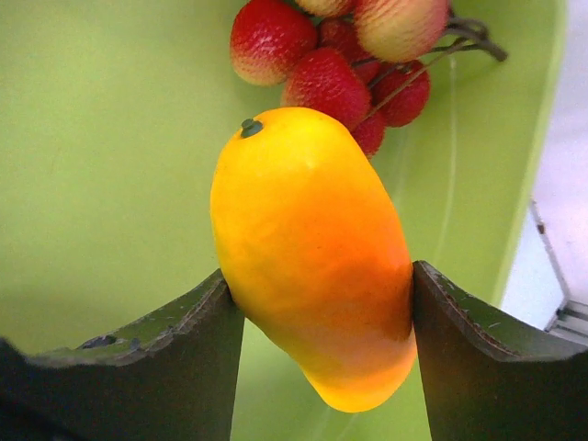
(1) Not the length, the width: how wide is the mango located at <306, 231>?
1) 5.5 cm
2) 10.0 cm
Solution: 1
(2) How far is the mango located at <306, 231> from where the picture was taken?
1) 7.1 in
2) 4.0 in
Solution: 2
